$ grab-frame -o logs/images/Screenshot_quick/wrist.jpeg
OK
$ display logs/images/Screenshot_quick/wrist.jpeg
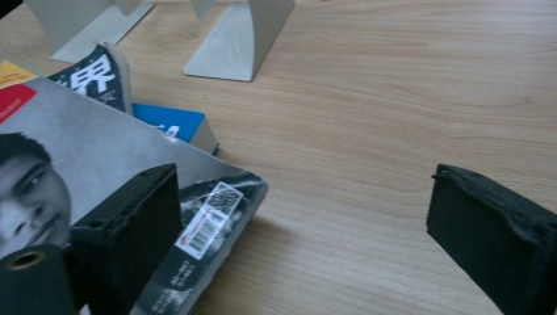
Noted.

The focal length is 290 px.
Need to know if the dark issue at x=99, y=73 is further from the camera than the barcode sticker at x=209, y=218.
Yes.
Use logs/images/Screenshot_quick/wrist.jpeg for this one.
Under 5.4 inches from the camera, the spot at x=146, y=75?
No.
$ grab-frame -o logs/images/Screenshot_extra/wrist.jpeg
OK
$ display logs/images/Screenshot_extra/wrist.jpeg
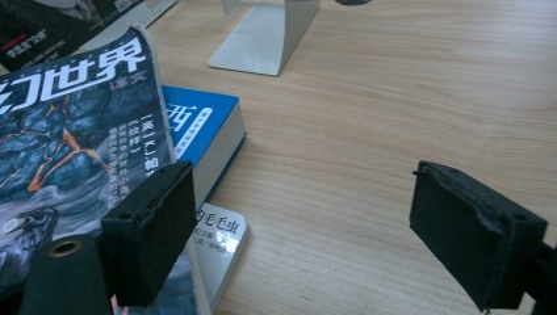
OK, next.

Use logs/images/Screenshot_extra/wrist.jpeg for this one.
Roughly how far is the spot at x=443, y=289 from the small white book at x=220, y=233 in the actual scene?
Close to 5.1 inches.
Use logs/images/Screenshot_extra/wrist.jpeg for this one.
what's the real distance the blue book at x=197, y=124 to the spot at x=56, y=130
I get 3.7 inches.
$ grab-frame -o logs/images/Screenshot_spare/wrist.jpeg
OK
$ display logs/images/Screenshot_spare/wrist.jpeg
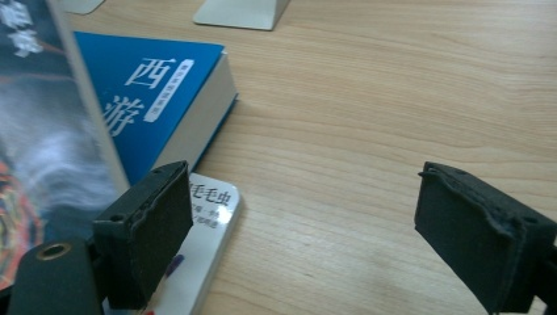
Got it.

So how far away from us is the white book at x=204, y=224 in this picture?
About 5.9 inches.
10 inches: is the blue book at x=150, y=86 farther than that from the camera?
No.
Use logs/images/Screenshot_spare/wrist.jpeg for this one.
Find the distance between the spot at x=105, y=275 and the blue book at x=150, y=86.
Looks like 4.8 inches.
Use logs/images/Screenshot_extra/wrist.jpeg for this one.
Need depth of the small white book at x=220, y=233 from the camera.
6.9 inches or so.
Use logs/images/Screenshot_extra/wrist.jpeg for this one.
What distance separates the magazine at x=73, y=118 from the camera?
About 7.6 inches from the camera.
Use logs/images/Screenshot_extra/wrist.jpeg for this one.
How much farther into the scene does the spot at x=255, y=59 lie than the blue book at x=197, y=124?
4.2 inches farther.
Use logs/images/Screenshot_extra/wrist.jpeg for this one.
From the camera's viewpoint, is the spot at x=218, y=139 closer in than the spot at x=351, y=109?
Yes.
